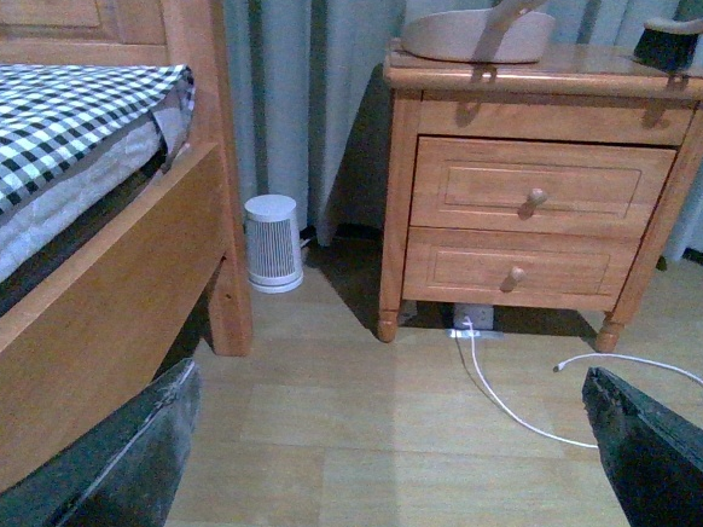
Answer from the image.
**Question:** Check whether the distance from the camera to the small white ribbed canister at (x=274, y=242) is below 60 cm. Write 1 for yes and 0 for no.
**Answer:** 0

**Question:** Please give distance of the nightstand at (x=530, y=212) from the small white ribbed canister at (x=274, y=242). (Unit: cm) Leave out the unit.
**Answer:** 52.5

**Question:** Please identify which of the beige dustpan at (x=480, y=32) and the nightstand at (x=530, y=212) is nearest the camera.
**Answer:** beige dustpan

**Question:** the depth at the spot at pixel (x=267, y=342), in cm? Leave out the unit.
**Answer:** 95.4

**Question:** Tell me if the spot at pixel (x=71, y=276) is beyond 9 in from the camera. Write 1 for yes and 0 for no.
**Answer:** 1

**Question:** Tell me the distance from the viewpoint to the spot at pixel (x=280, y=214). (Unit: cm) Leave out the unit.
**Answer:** 102.6

